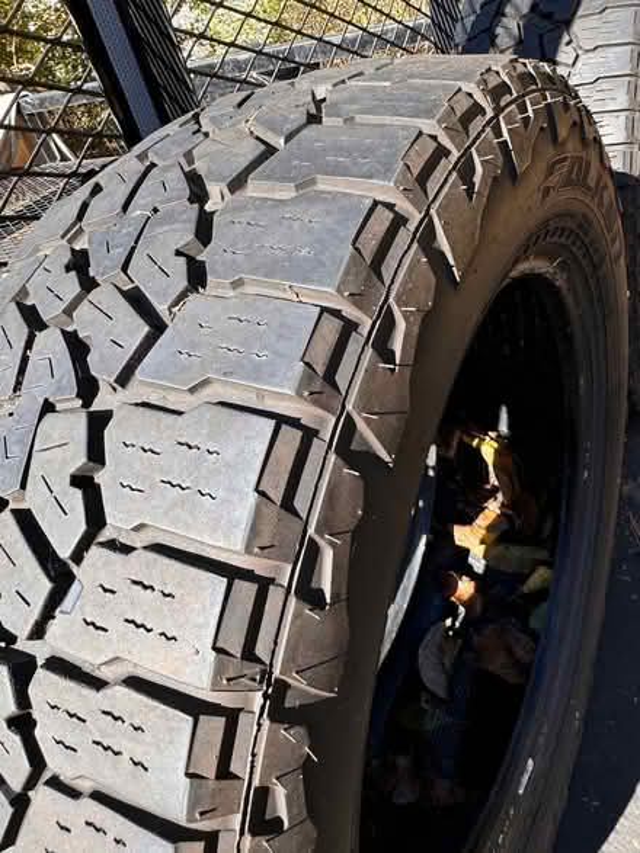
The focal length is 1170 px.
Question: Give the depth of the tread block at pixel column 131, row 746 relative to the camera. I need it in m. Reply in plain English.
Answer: The range from the camera to the tread block at pixel column 131, row 746 is 0.323m.

